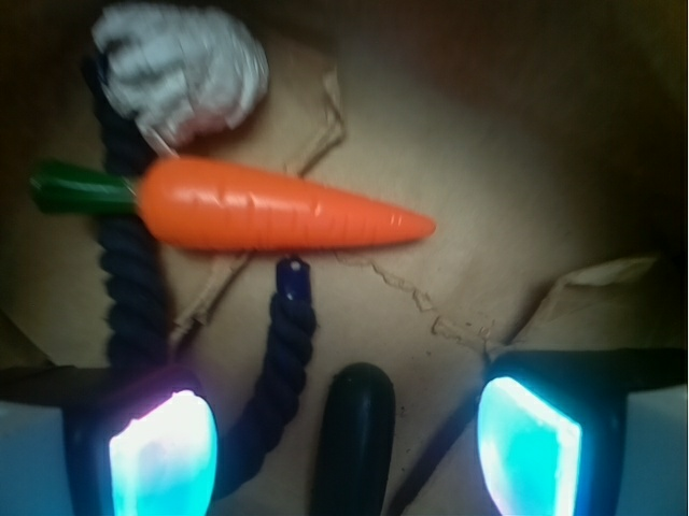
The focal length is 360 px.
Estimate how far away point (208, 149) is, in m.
0.143
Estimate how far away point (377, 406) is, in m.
0.131
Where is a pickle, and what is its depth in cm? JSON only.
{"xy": [353, 441], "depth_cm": 12.8}
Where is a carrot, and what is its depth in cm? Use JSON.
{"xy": [280, 215], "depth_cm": 11.9}
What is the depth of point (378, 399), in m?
0.132
